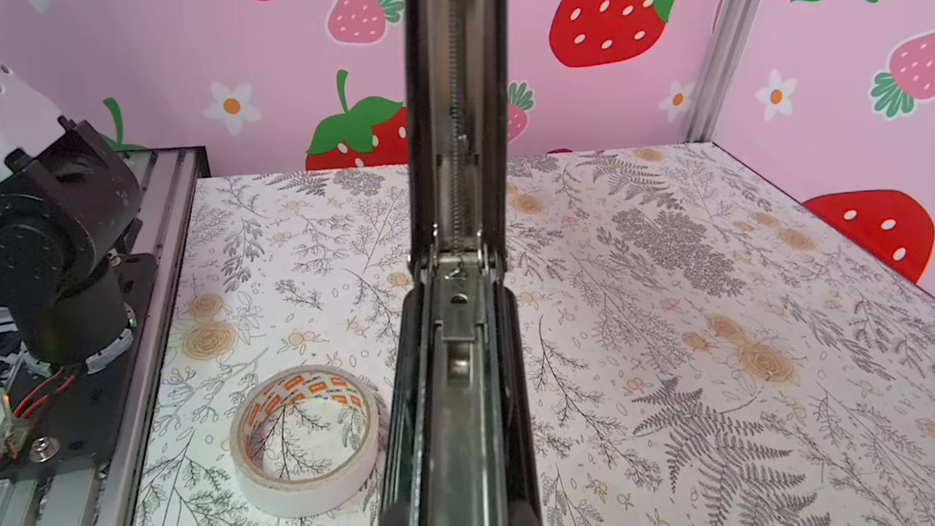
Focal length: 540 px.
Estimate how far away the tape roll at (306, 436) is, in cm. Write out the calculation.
Real size ≈ 9.4 cm
Edges: (302, 365), (306, 516)
Size in pixels = sqrt((306 - 302)^2 + (516 - 365)^2) = 151 px
Depth = focal length * real size / size in pixels = 540 * 9.4 / 151 = 33.6 cm
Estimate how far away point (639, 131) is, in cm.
85.0
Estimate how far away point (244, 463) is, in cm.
31.6
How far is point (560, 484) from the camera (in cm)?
34.6
